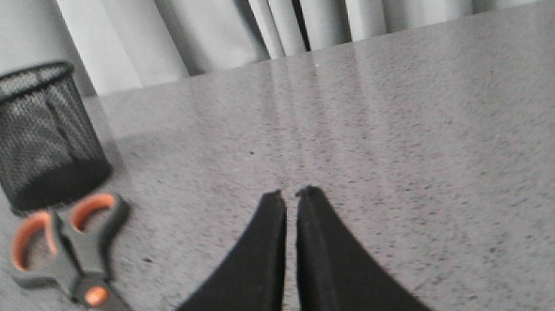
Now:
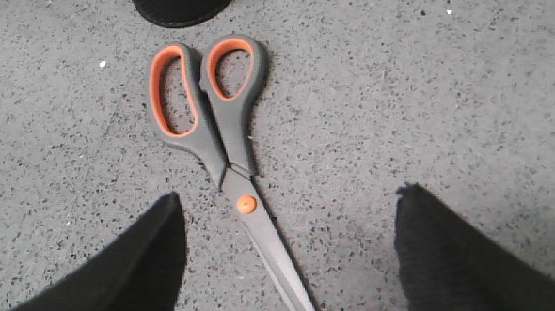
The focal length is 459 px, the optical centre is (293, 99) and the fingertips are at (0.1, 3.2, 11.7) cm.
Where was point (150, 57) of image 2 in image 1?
[17, 226]
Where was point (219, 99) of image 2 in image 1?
[78, 233]
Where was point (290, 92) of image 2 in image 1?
[146, 220]
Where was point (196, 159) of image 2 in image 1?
[50, 289]
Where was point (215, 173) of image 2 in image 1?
[68, 283]
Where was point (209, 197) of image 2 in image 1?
out of view
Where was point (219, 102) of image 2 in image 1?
[77, 236]
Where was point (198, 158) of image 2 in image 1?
[51, 280]
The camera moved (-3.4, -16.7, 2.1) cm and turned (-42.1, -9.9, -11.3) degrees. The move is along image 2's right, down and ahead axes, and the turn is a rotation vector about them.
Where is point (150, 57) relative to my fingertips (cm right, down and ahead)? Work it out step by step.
Same point in image 1: (17, 226)
Lens distortion: small
With the camera's turn undone = (17, 226) rotated by (42.1, 9.9, 11.3) degrees = (109, -180)
Disparity in y = -180 - 57 = -237 px
Pixels from centre = -180 - 99 = -279 px
Depth = (focal length * move down - pixels from centre * move ahead) / disparity = (459 * (-16.7) - (-279) * 2.1) / (-237) = (-7665.3 - (-585.9)) / (-237) = -7079.4 / (-237) = 29.9 cm
Right of the camera = (x - centre x) * depth / focal length = (150 - 293) * 29.9 / 459 = -9.3 cm
Down from the camera = (y - centre y) * depth / focal length = (57 - 99) * 29.9 / 459 = -2.7 cm
From the fingertips = (right, down, depth) - fingertips = (-9.3, -2.7, 29.9) - (0.1, 3.2, 11.7) = (-9.4, -5.9, 18.2) cm
Would the fingertips close on that exact spot? no
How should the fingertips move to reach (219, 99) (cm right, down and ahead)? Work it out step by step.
Same point in image 1: (78, 233)
Lens distortion: small
With the camera's turn undone = (78, 233) rotated by (42.1, 9.9, 11.3) degrees = (168, -160)
Disparity in y = -160 - 99 = -259 px
Pixels from centre = -160 - 99 = -259 px
Depth = (focal length * move down - pixels from centre * move ahead) / disparity = (459 * (-16.7) - (-259) * 2.1) / (-259) = (-7665.3 - (-543.9)) / (-259) = -7121.4 / (-259) = 27.5 cm
Right of the camera = (x - centre x) * depth / focal length = (219 - 293) * 27.5 / 459 = -4.4 cm
Down from the camera = (y - centre y) * depth / focal length = (99 - 99) * 27.5 / 459 = 0.0 cm
From the fingertips = (right, down, depth) - fingertips = (-4.4, 0.0, 27.5) - (0.1, 3.2, 11.7) = (-4.5, -3.2, 15.8) cm
Would the fingertips close on that exact spot? no
